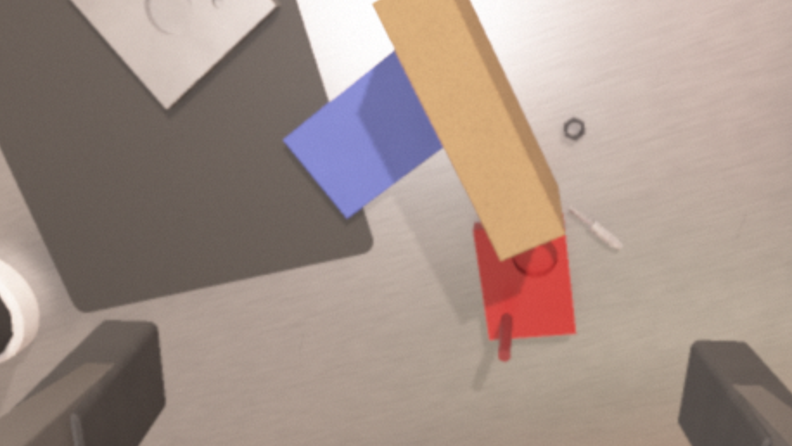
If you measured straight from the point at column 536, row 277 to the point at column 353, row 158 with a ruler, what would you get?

147 millimeters

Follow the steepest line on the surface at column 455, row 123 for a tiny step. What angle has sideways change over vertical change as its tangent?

90°

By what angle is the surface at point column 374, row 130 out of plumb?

90°

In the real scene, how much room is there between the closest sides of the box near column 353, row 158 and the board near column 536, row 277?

55 millimeters

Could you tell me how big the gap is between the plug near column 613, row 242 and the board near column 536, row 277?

5 millimeters

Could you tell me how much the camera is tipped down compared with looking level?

68°

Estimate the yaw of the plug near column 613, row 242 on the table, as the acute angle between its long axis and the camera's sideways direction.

36°

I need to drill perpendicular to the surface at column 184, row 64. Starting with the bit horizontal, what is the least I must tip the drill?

90°

